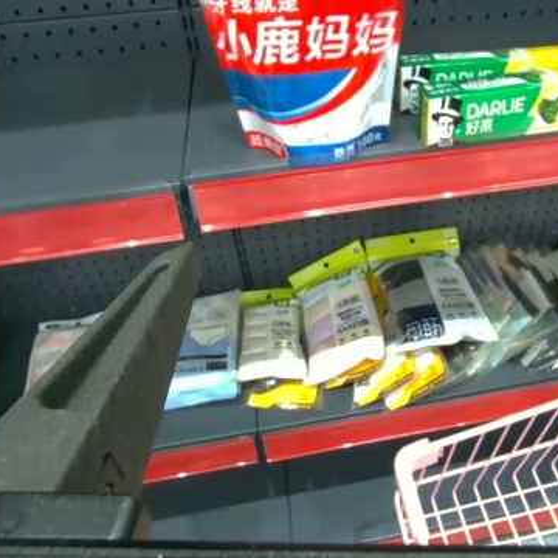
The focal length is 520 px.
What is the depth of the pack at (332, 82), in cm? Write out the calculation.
Physical size ≈ 13.1 cm
Opposite edges: (227, 82), (394, 82)
Size in the image = 394 - 227 = 167 px
Distance = focal length · physical size / size in the image = 520 · 13.1 / 167 = 40.8 cm
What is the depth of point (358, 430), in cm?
74.5
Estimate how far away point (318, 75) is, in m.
0.38
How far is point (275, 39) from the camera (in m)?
0.37
